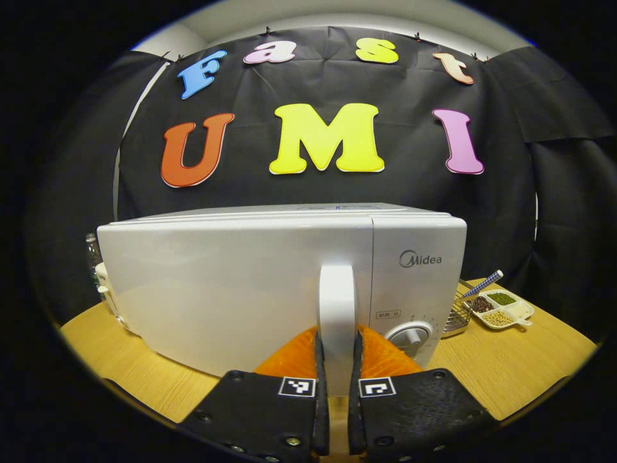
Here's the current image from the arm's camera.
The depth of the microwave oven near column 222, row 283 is 137 mm.
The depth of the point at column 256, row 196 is 587 mm.
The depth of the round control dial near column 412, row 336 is 123 mm.
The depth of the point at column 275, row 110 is 562 mm.
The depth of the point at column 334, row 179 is 572 mm.
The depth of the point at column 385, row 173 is 556 mm.
